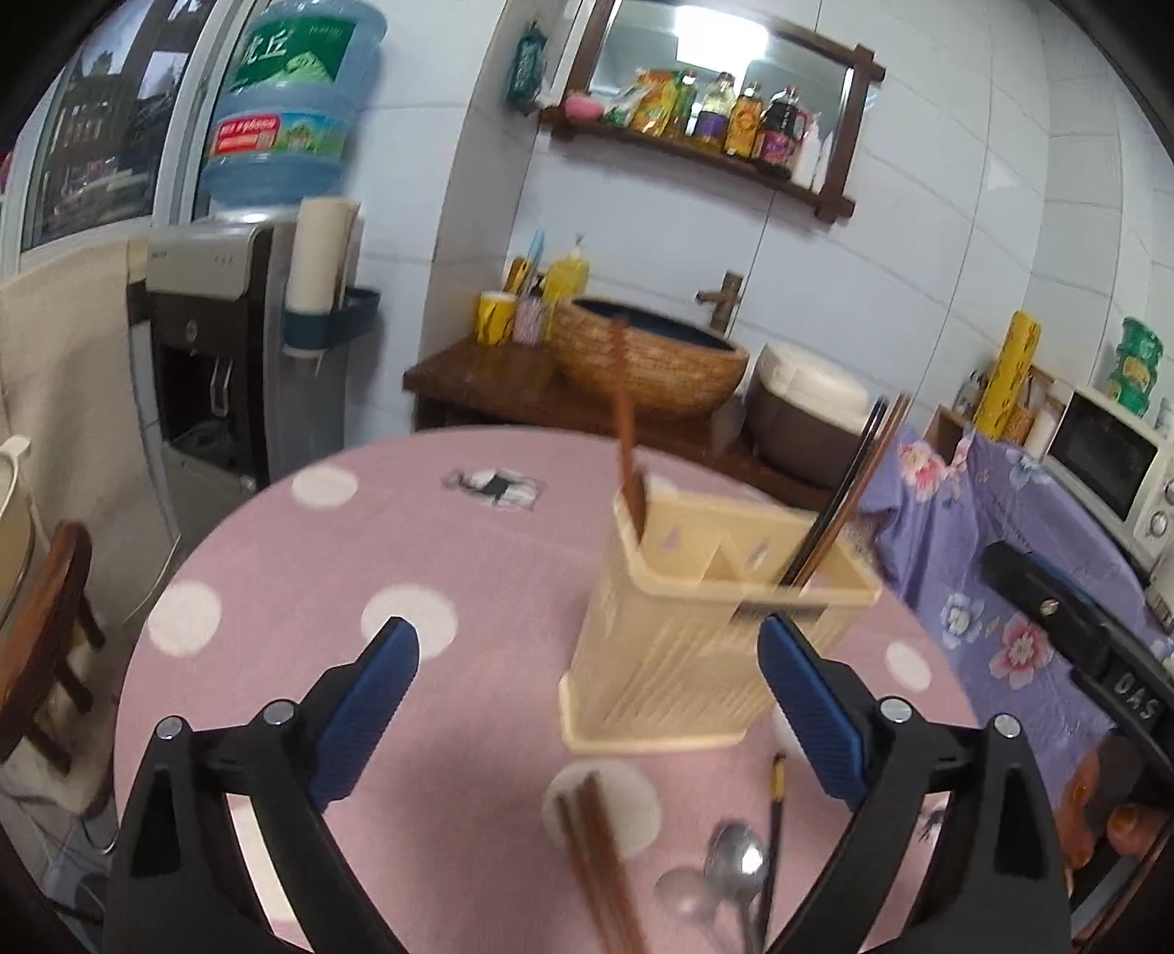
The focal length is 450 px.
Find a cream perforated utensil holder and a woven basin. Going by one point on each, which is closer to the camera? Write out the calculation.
Cream perforated utensil holder: at (662, 674), depth ≈ 20.7 cm
Woven basin: at (682, 369), depth ≈ 68.9 cm
Comparison: 20.7 < 68.9
Closer: cream perforated utensil holder
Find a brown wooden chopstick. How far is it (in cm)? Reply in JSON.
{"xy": [601, 839], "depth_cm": 19.7}
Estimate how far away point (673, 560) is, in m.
0.249
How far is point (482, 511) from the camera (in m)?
0.438
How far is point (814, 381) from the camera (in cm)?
61.7
